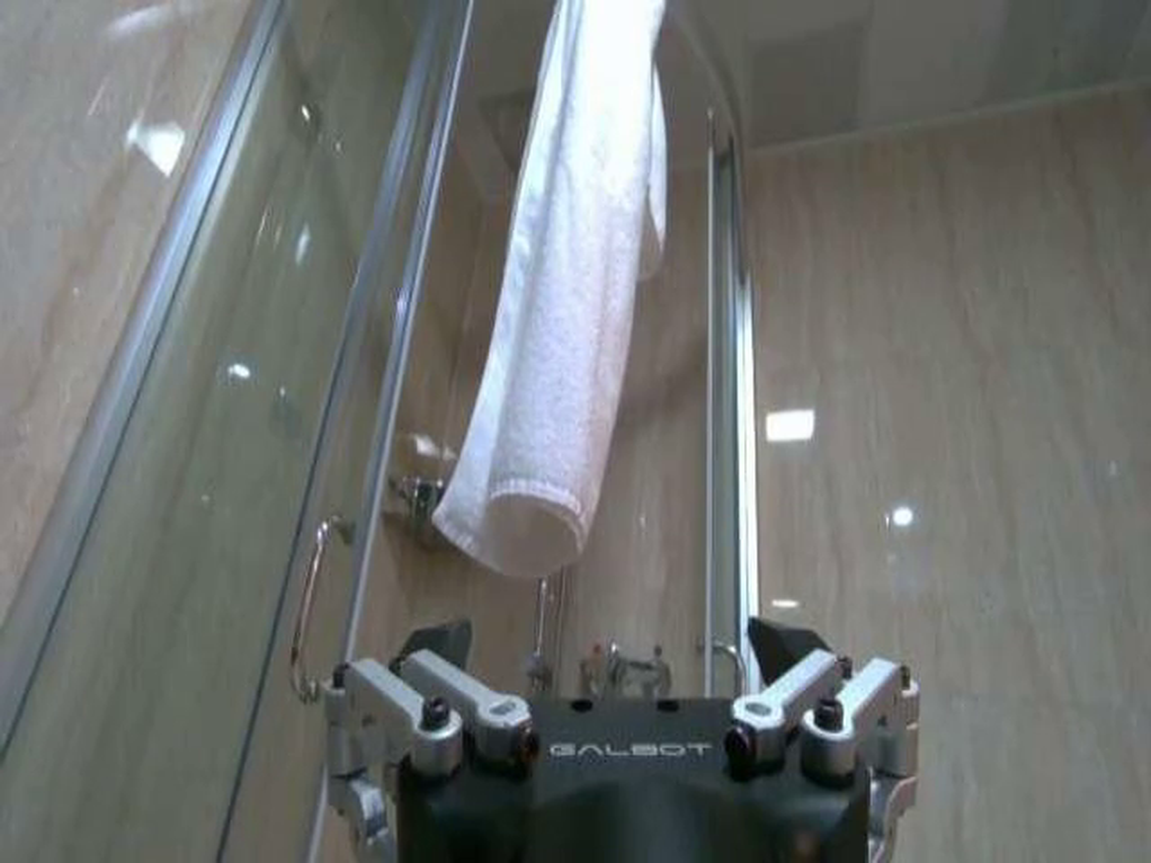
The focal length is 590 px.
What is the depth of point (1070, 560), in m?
1.173
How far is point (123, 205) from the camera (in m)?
0.860
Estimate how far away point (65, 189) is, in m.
0.793
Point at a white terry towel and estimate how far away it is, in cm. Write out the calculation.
Location: (588, 216)
Edges: (505, 268), (633, 299)
Size in the image = sqrt((633 - 505)^2 + (299 - 268)^2) = 132 px
Physical size: about 16.3 cm
Depth = focal length * physical size / size in the image = 590 * 16.3 / 132 = 72.9 cm
